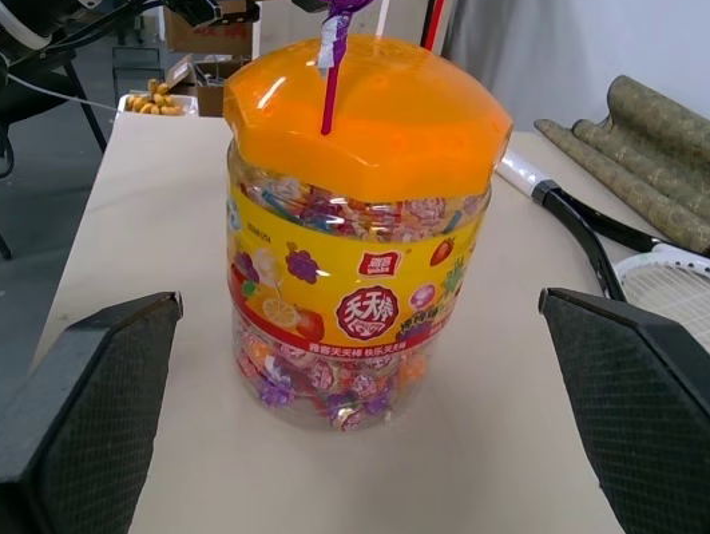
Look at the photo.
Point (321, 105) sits 9.1 inches from the camera.
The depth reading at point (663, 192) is 26.4 inches.
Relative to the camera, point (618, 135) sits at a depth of 30.5 inches.
